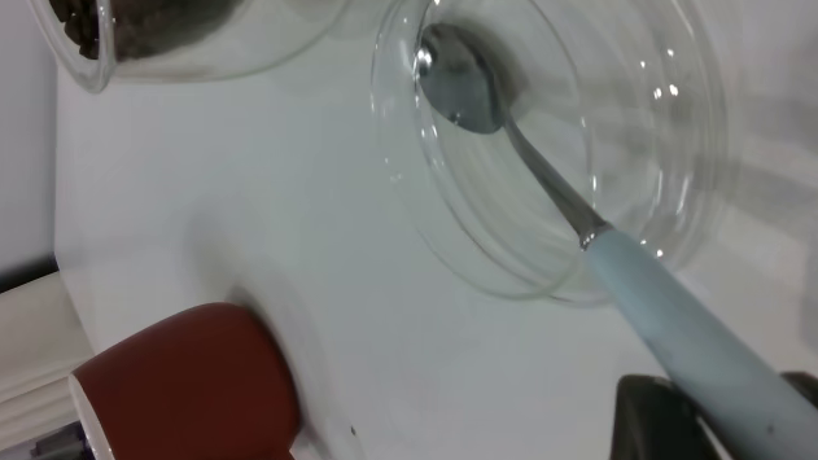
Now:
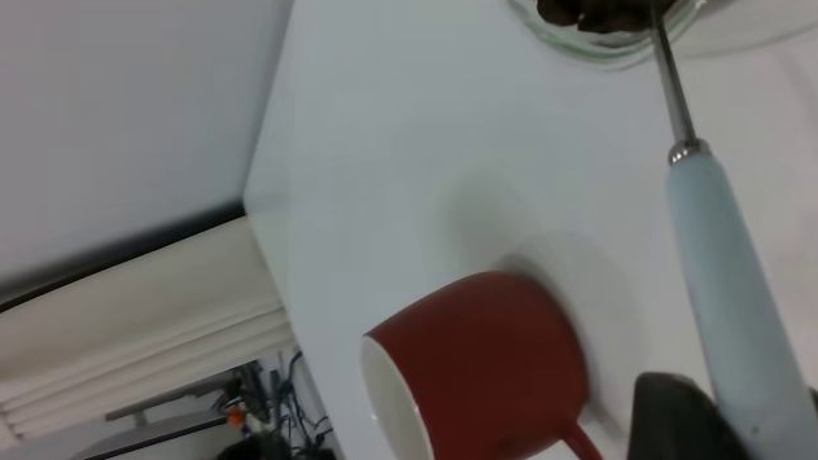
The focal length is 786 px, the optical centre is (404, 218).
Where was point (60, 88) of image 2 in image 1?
out of view
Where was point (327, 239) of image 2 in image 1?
[116, 288]
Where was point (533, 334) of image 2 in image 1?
[239, 363]
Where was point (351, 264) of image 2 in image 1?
[136, 313]
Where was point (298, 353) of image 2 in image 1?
hidden
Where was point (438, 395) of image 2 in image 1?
[131, 428]
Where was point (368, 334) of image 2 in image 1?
[73, 373]
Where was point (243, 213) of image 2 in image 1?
[56, 268]
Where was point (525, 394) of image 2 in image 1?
[227, 421]
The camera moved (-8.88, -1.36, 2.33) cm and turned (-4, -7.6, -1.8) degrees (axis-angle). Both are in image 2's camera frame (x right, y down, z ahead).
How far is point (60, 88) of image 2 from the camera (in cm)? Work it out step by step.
Match in image 1: out of view, so can't triangulate
Estimated depth ≈ 57.4 cm
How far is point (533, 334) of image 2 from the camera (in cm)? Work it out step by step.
Match in image 1: (239, 363)
Lens distortion: small
Without the rotation = (239, 363) rotated by (4, 7.6, 1.8) degrees = (343, 301)
Shift in x = 343 − 533 = -190 px
Pixels from centre = 343 − 404 = -61 px
Depth = (focal length × move right − pixels from centre × move ahead) ÷ shift = (786 × (-8.88) − (-61) × 2.33) ÷ (-190) = (-6979.68 − (-142.13)) ÷ (-190) = -6837.55 ÷ (-190) = 36.0 cm
